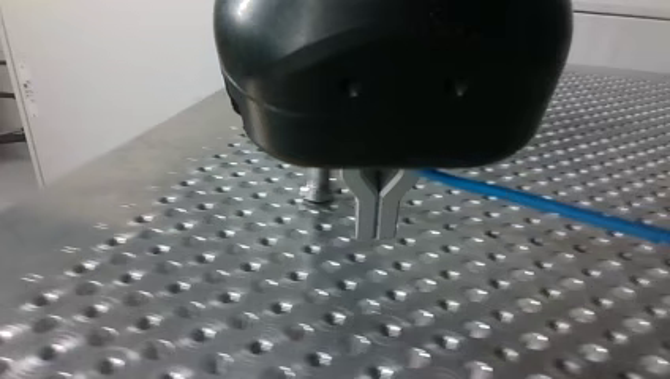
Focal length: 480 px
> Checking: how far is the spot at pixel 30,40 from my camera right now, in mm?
Roughly 1295 mm.
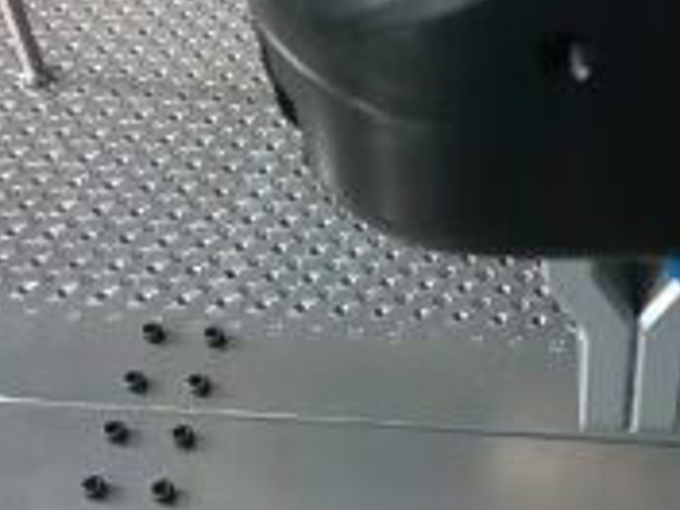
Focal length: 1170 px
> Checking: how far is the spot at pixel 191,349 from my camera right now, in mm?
Roughly 590 mm.
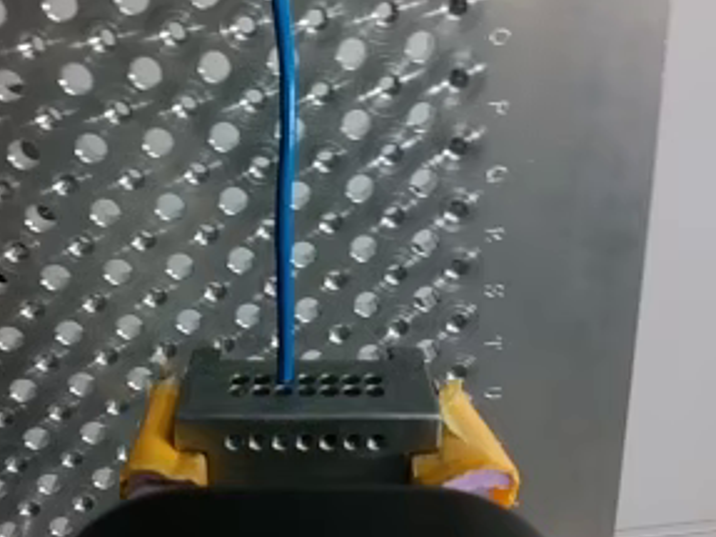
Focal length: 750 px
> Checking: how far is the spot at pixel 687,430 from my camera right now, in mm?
Roughly 1121 mm.
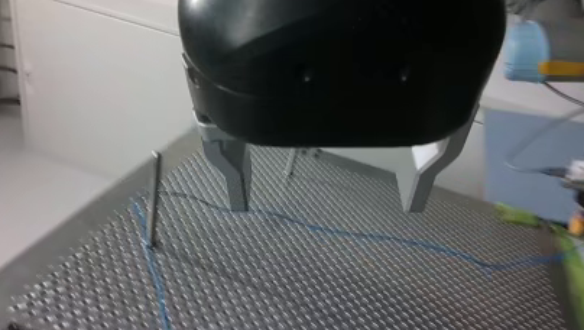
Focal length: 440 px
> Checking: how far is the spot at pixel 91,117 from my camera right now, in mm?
Roughly 1753 mm.
